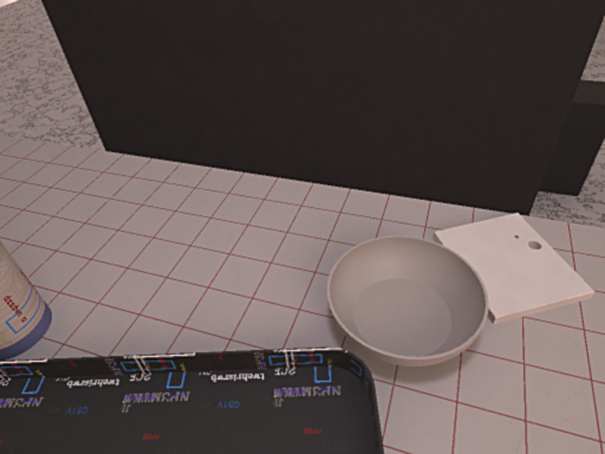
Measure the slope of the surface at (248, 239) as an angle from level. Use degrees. 0°.
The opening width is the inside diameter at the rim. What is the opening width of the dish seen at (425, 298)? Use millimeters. 122 mm.
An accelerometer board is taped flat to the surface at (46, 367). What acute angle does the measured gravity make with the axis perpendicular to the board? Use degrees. 88°.
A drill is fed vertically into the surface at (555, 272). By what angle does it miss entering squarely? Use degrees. 0°.
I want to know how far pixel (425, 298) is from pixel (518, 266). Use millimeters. 92 mm.
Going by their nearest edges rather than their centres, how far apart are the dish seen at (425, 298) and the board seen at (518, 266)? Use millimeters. 15 mm.
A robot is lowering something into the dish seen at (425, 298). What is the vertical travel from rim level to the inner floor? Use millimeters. 34 mm.
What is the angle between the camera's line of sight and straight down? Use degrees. 48°.
